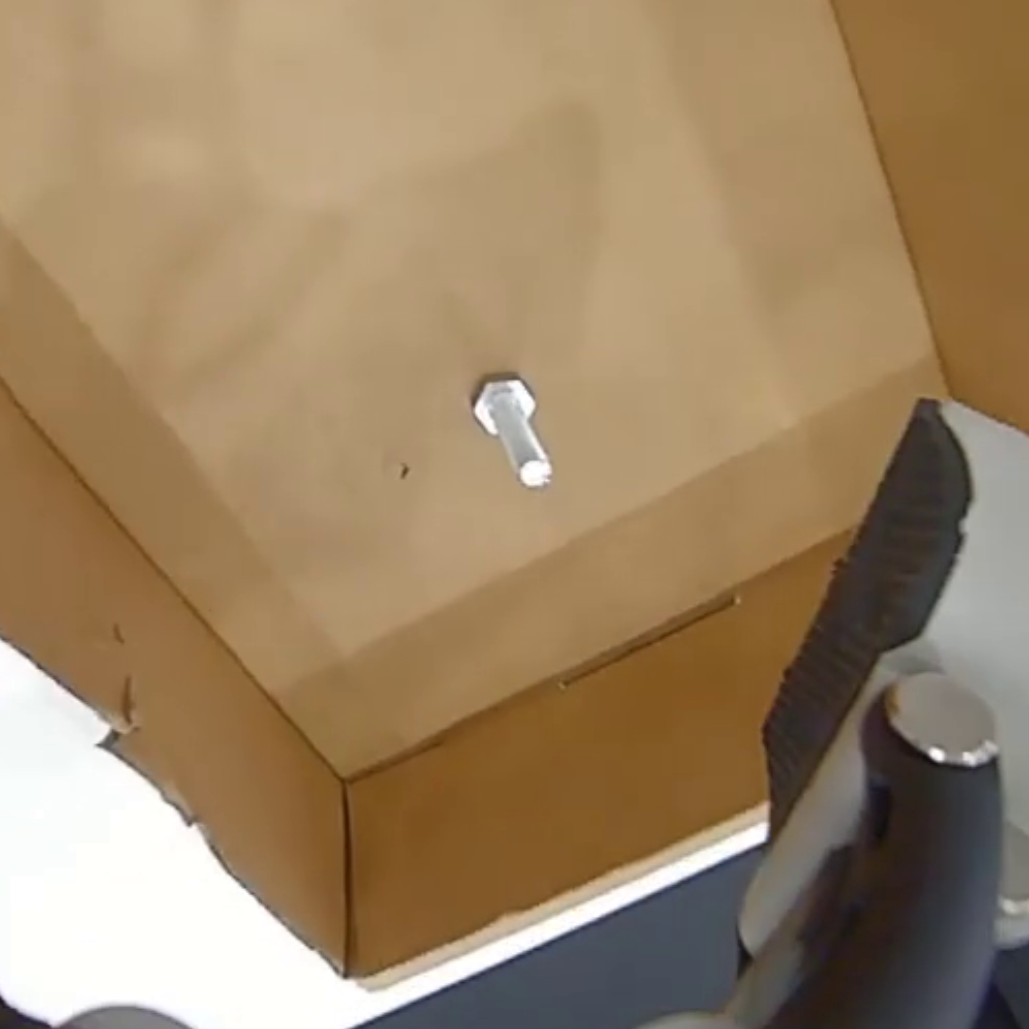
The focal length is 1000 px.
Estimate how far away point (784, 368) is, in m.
0.247
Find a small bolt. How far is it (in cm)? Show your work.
Pixel: (507, 430)
Endpoints: (485, 379), (553, 476)
Size in pixels = sqrt((553 - 485)^2 + (476 - 379)^2) = 118 px
Actual size: about 2.9 cm
Distance = focal length * actual size / size in pixels = 1000 * 2.9 / 118 = 24.6 cm
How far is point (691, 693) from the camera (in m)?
0.263
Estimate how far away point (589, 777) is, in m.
0.260
